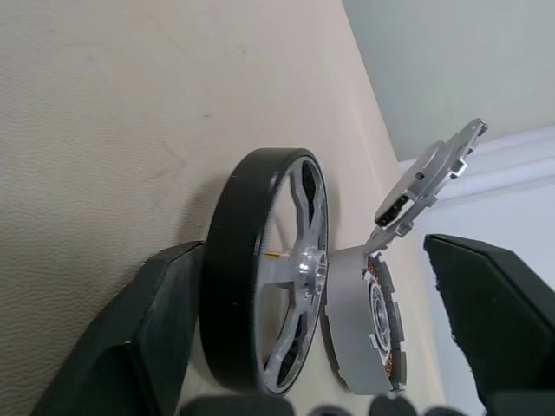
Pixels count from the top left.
What's the depth to the surface at 257,127?
(A) 6.8 centimeters
(B) 10.8 centimeters
(C) 4.3 centimeters
(D) 17.1 centimeters
=> D
Is the surface at 14,175 further back in the scene than the surface at 215,369?
(A) Yes
(B) No
=> B
Which object, the surface at 225,42 or the surface at 68,347, has more distance to the camera?
(A) the surface at 68,347
(B) the surface at 225,42
=> B
Given the surface at 517,349 and the surface at 442,157, return the one farther from the camera.
(A) the surface at 517,349
(B) the surface at 442,157
=> B
